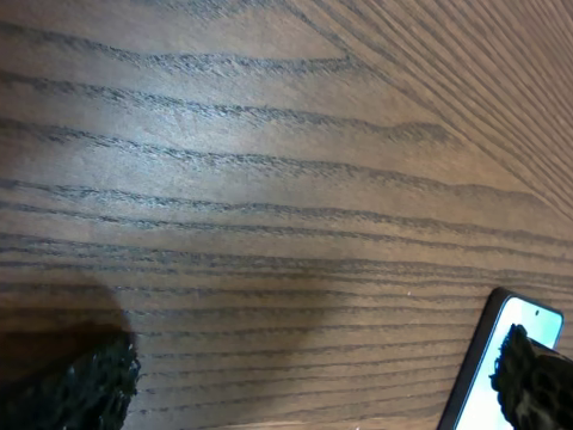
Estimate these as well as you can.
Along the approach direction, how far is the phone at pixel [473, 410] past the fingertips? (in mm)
Roughly 58 mm ahead of the tips.
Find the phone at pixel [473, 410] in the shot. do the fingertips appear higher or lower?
The fingertips are higher in the shot.
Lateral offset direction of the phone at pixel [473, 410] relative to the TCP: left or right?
Should be right.
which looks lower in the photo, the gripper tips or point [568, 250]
In the photo, the gripper tips appear lower than point [568, 250].
